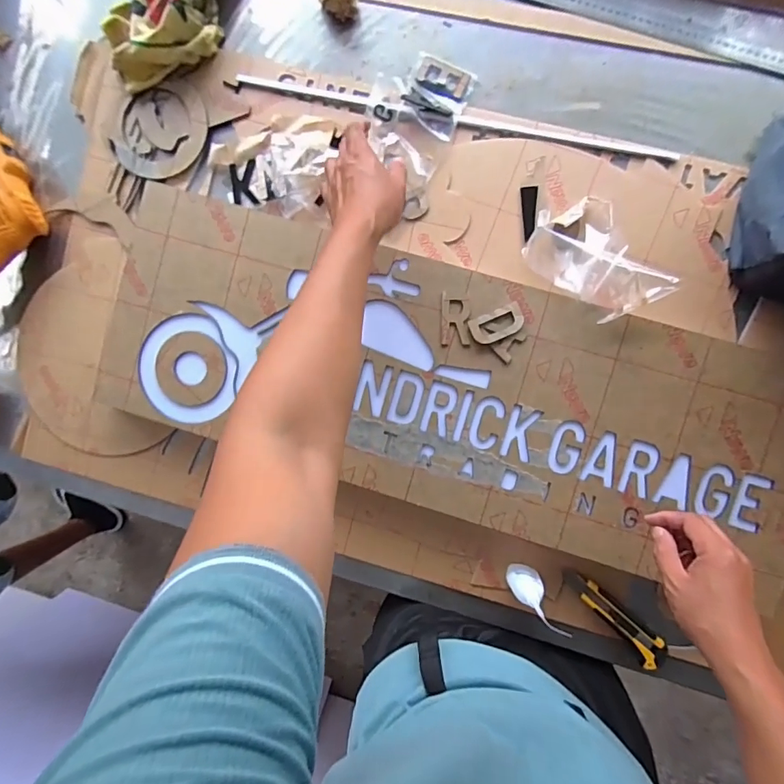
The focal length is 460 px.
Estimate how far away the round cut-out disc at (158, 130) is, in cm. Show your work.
Edge pixels: (167, 81), (167, 180)
Actual size across the line of sight: about 13.7 cm
Size in pixels = 180 - 81 = 99 px
Distance from the camera = focal length * actual size / size in pixels = 460 * 13.7 / 99 = 63.7 cm
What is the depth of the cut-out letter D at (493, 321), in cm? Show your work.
Edge pixels: (471, 336), (523, 315)
Actual size across the line of sight: about 6.8 cm
Size in pixels = sqrt((523 - 471)^2 + (336 - 315)^2) = 56 px
Distance from the camera = focal length * actual size / size in pixels = 460 * 6.8 / 56 = 55.9 cm
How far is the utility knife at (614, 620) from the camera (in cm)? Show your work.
Edge pixels: (566, 569), (657, 669)
Actual size across the line of sight: about 17.8 cm
Size in pixels = sqrt((657 - 566)^2 + (669 - 569)^2) = 135 px
Distance from the camera = focal length * actual size / size in pixels = 460 * 17.8 / 135 = 60.7 cm
